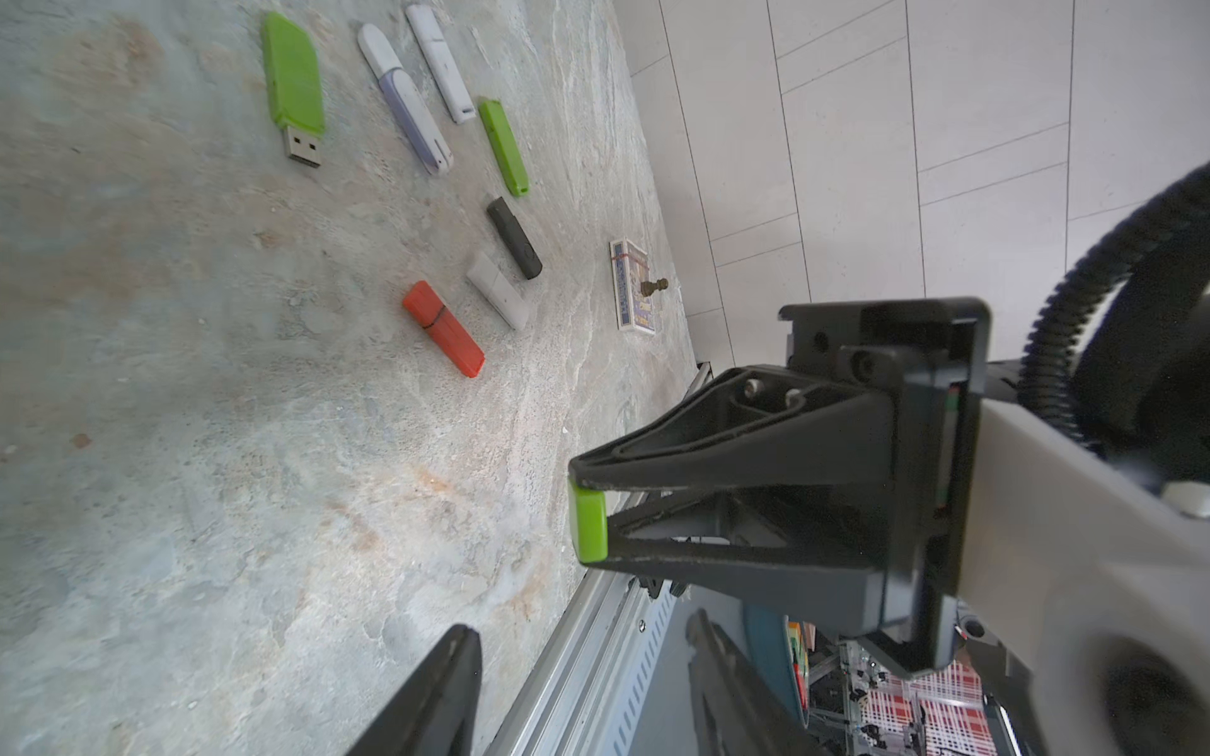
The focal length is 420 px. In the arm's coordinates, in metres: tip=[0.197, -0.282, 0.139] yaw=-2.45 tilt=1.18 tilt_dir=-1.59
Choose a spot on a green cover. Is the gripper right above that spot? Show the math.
Green cover: pixel (586, 518)
Going straight down, the gripper lands at: (304, 598)
Gap right in the picture ≈ 0.017 m
Gap up in the picture ≈ 0.025 m
Picture right, in the arm's axes = (cos(yaw), sin(yaw)) = (cos(-2.45), sin(-2.45)) = (-0.770, -0.638)
Picture up, in the arm's axes = (-sin(yaw), cos(yaw)) = (0.638, -0.770)
Move = gap right * picture right + gap up * picture up = 0.017 * (-0.770, -0.638) + 0.025 * (0.638, -0.770) = (0.003, -0.030) m
Target = tip + move = (0.197, -0.282) + (0.003, -0.030) = (0.200, -0.312) m
Length of the move = sqrt(0.003^2 + (-0.030)^2) = 0.030 m
Lined up (within 0.02 m)? 0.030 >= 0.02, so no
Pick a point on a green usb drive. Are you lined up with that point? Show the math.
Green usb drive: pixel (292, 64)
Going straight down, the gripper lands at: (304, 598)
Gap right in the picture ≈ -0.047 m
Gap up in the picture ≈ 0.193 m
Picture right, in the arm's axes = (cos(yaw), sin(yaw)) = (cos(-2.45), sin(-2.45)) = (-0.770, -0.638)
Picture up, in the arm's axes = (-sin(yaw), cos(yaw)) = (0.638, -0.770)
Move = gap right * picture right + gap up * picture up = -0.047 * (-0.770, -0.638) + 0.193 * (0.638, -0.770) = (0.159, -0.119) m
Target = tip + move = (0.197, -0.282) + (0.159, -0.119) = (0.356, -0.401) m
Length of the move = sqrt(0.159^2 + (-0.119)^2) = 0.199 m
Lined up (within 0.02 m)? 0.199 >= 0.02, so no
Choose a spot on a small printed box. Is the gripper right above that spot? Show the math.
Small printed box: pixel (628, 258)
Going straight down, the gripper lands at: (304, 598)
Gap right in the picture ≈ 0.236 m
Gap up in the picture ≈ 0.266 m
Picture right, in the arm's axes = (cos(yaw), sin(yaw)) = (cos(-2.45), sin(-2.45)) = (-0.770, -0.638)
Picture up, in the arm's axes = (-sin(yaw), cos(yaw)) = (0.638, -0.770)
Move = gap right * picture right + gap up * picture up = 0.236 * (-0.770, -0.638) + 0.266 * (0.638, -0.770) = (-0.012, -0.355) m
Target = tip + move = (0.197, -0.282) + (-0.012, -0.355) = (0.185, -0.637) m
Length of the move = sqrt((-0.012)^2 + (-0.355)^2) = 0.355 m
Lined up (within 0.02 m)? 0.355 >= 0.02, so no
